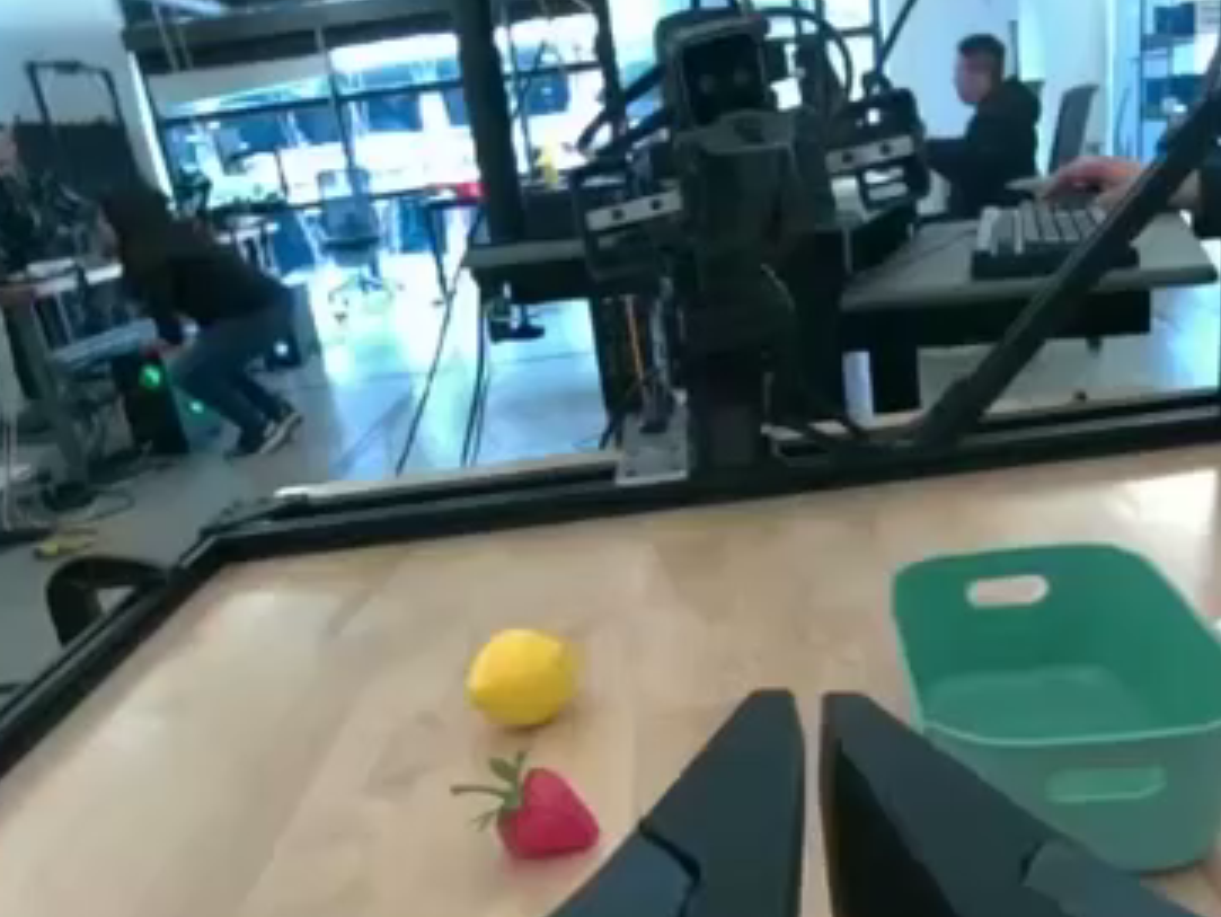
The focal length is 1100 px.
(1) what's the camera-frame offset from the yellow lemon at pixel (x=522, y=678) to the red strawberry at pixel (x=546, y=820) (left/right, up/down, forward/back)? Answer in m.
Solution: 0.024 m to the right, then 0.041 m down, then 0.088 m back
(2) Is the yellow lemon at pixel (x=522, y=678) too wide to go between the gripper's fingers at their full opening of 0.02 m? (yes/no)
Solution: yes
